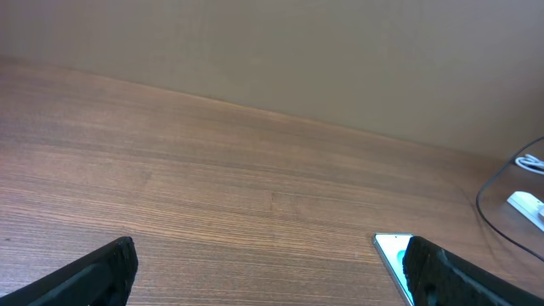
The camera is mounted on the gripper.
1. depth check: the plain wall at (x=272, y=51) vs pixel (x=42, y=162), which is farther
plain wall at (x=272, y=51)
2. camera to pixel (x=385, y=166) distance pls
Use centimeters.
55
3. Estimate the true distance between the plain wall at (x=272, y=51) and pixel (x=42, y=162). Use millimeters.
423
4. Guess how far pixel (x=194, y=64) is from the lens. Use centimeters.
57
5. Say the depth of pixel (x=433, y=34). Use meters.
0.56
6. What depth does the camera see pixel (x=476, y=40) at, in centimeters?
57
